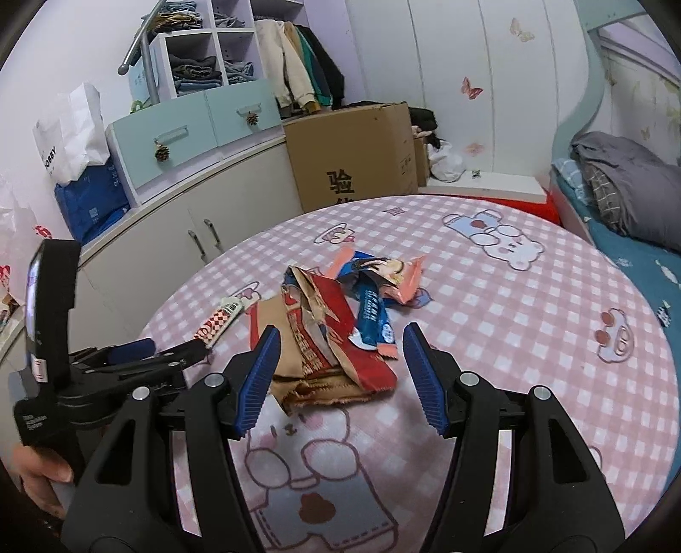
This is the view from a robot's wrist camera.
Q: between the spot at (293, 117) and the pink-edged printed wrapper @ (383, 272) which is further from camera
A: The spot at (293, 117).
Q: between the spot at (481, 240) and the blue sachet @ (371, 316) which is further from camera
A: The spot at (481, 240).
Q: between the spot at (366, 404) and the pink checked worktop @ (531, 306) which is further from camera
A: The pink checked worktop @ (531, 306).
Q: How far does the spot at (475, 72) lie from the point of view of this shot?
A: About 100.6 cm.
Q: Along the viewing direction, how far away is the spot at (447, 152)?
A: About 122.0 cm.
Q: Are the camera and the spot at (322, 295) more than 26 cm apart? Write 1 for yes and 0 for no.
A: 0
